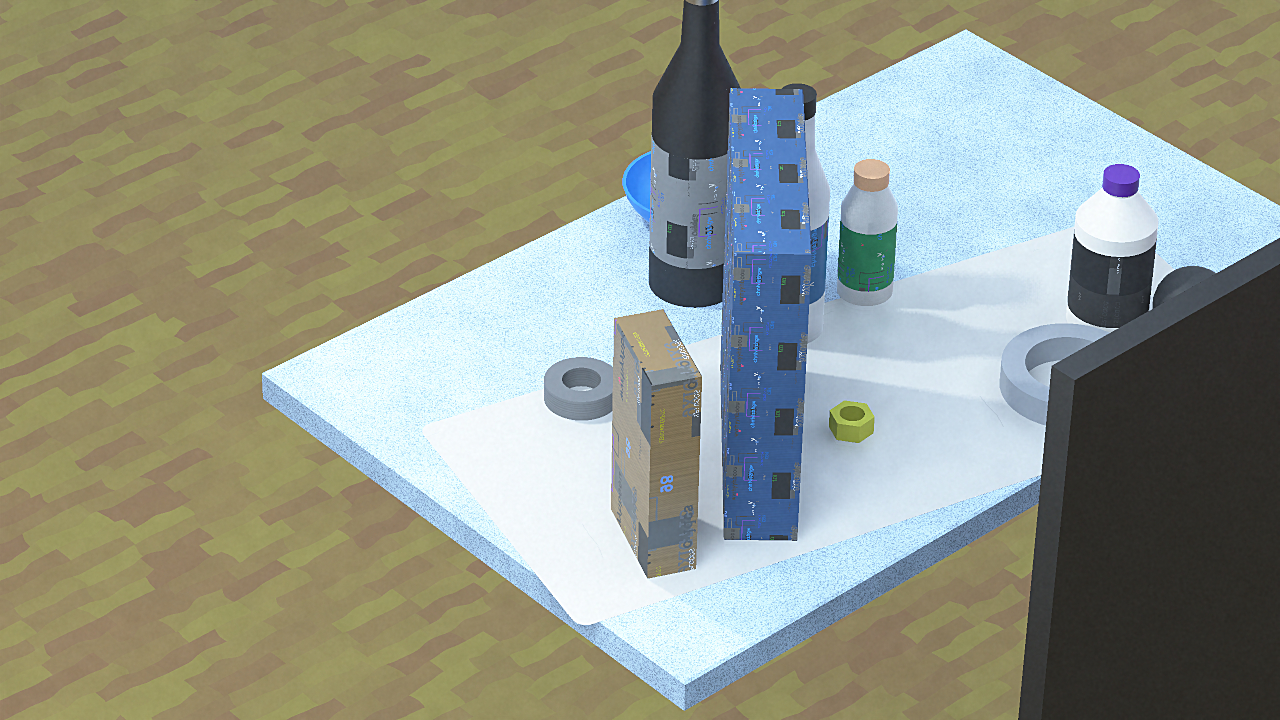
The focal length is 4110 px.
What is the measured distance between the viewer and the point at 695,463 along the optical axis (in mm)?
3125

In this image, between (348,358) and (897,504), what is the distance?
1.584ft

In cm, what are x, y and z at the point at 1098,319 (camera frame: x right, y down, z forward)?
(38.2, -3.4, 342.7)

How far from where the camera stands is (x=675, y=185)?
3401mm

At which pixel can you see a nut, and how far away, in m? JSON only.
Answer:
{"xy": [851, 421], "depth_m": 3.316}

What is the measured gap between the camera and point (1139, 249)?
3.39 metres

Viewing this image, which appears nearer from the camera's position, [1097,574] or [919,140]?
[1097,574]

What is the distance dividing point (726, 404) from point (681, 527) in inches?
4.29

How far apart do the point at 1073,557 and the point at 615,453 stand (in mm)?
611

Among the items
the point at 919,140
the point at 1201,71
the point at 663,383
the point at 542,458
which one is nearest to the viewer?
the point at 663,383

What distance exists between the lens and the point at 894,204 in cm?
343.5

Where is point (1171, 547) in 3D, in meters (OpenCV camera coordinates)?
(0.356, 0.126, 2.755)

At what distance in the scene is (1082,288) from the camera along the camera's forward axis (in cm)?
342.1

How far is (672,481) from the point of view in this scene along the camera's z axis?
3.13 metres

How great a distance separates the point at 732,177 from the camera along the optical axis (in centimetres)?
313.7

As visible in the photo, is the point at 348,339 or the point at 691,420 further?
the point at 348,339

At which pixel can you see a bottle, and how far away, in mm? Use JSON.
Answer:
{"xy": [1112, 253], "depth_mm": 3386}

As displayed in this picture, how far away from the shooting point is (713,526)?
3.23m

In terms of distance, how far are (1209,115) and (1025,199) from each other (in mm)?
1704
